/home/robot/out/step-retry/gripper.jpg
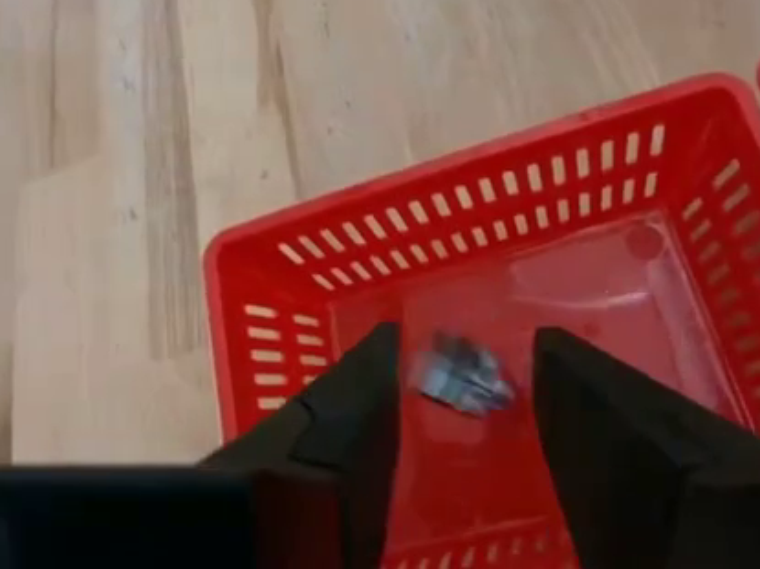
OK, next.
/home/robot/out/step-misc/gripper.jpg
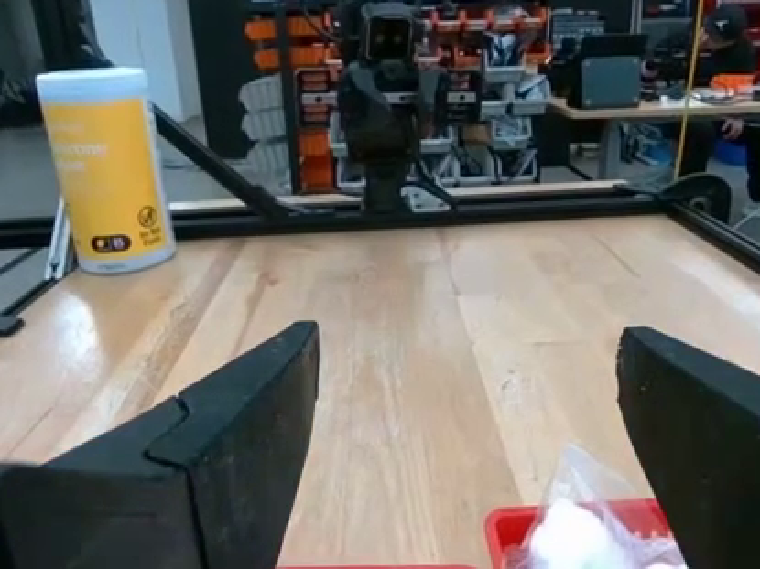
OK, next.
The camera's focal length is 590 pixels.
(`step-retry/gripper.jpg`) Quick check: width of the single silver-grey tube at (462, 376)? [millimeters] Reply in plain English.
Somewhere near 22 mm.
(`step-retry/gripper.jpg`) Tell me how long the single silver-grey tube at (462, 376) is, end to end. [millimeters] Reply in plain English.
I'd put the single silver-grey tube at (462, 376) at 32 mm.
